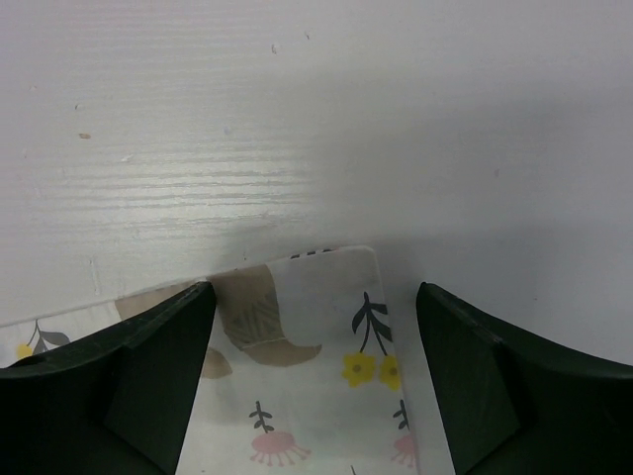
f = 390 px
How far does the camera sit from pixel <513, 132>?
142 mm

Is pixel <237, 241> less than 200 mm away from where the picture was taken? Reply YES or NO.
YES

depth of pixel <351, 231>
148 mm

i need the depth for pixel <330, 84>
143 mm

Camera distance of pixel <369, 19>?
140 mm

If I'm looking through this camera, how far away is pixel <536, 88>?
140 mm

